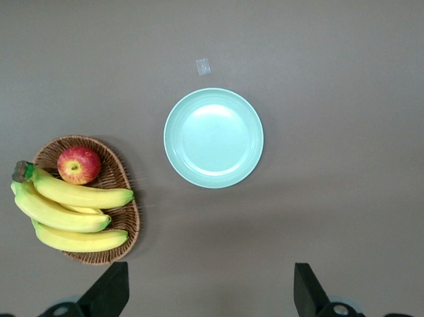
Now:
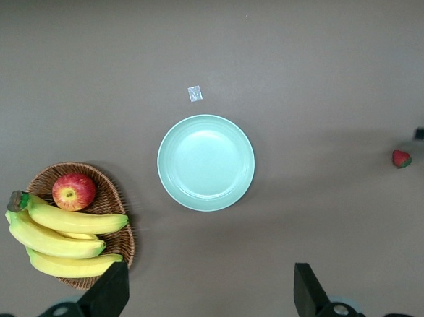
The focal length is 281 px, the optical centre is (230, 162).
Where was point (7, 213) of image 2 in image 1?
[12, 184]
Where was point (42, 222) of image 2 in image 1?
[47, 195]
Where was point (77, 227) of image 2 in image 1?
[82, 201]
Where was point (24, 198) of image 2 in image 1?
[28, 168]
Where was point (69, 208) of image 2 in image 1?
[74, 181]
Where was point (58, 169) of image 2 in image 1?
[64, 142]
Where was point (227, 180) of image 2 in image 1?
[235, 156]
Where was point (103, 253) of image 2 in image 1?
[108, 227]
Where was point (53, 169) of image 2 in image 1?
[59, 142]
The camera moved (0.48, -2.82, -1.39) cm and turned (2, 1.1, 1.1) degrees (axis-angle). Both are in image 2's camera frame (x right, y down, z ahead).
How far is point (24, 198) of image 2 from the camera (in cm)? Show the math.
In image 1: (28, 168)
Lens distortion: small
Corrected for the turn = (28, 168) rotated by (-2, -1.1, -1.1) degrees = (20, 182)
Disparity in y = 182 − 198 = -16 px
Pixels from centre = 182 − 162 = 20 px
Depth = (focal length × move down − pixels from centre × move ahead) ÷ disparity = (281 × (-2.82) − 20 × (-1.39)) ÷ (-16) = (-792.42 − (-27.8)) ÷ (-16) = -764.62 ÷ (-16) = 47.8 cm
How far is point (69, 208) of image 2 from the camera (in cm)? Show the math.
In image 1: (74, 181)
Lens distortion: small
Corrected for the turn = (74, 181) rotated by (-2, -1.1, -1.1) degrees = (67, 194)
Disparity in y = 194 − 208 = -14 px
Pixels from centre = 194 − 162 = 32 px
Depth = (focal length × move down − pixels from centre × move ahead) ÷ disparity = (281 × (-2.82) − 32 × (-1.39)) ÷ (-14) = (-792.42 − (-44.48)) ÷ (-14) = -747.94 ÷ (-14) = 53.4 cm
